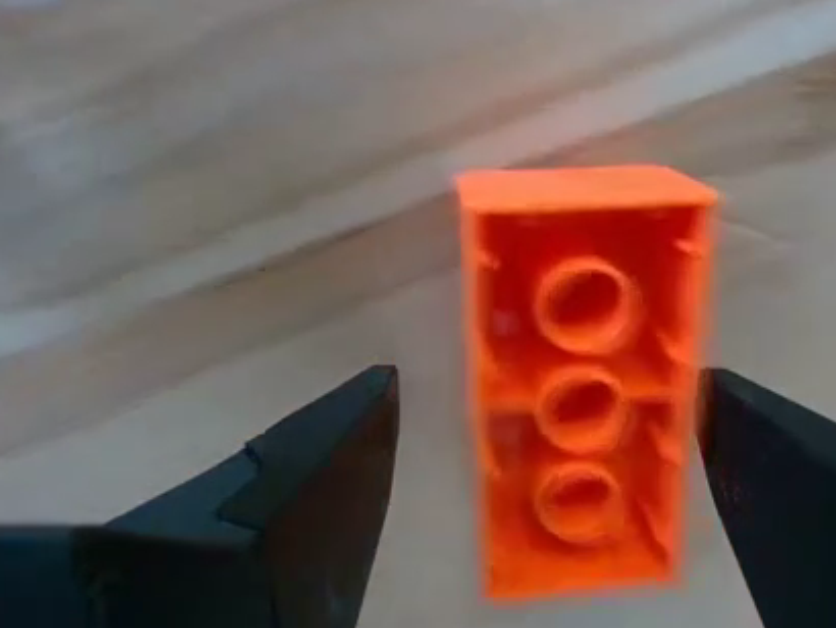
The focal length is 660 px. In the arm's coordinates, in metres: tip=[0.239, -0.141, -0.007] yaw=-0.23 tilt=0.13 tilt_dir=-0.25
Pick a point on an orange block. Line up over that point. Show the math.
Orange block: at (584, 398)
Going straight down, the gripper lands at: (558, 400)
Gap right in the image ≈ 0.002 m
Gap up in the image ≈ 0.007 m
Image right, in the arm's axes = (cos(yaw), sin(yaw)) = (cos(-0.23), sin(-0.23)) = (0.974, -0.228)
Image up, in the arm's axes = (-sin(yaw), cos(yaw)) = (0.228, 0.974)
Move = gap right · image right + gap up · image up = 0.002 · (0.974, -0.228) + 0.007 · (0.228, 0.974) = (0.004, 0.006) m
Target = tip + move = (0.239, -0.141) + (0.004, 0.006) = (0.243, -0.135) m
Distance to move = √(0.004² + 0.006²) = 0.007 m
Lined up already (within 0.02 m)? 0.007 < 0.02, so yes
